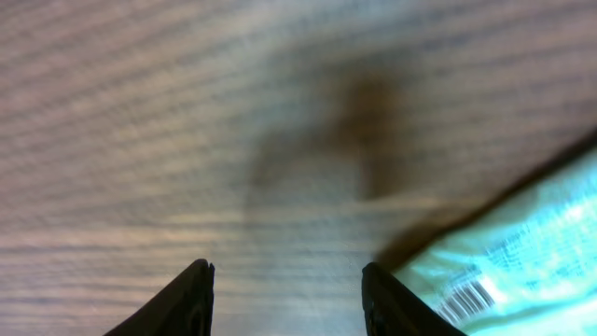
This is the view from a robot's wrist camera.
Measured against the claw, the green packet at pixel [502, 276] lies right.
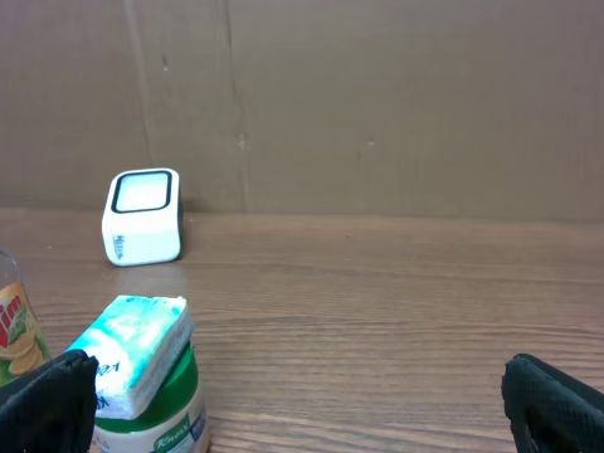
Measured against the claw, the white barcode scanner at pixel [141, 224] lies left.
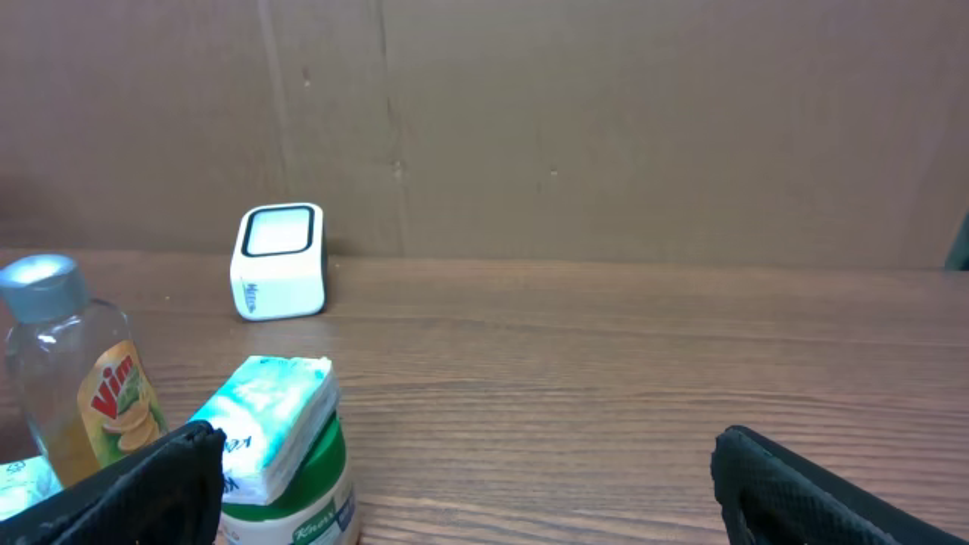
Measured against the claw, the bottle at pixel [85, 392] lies left.
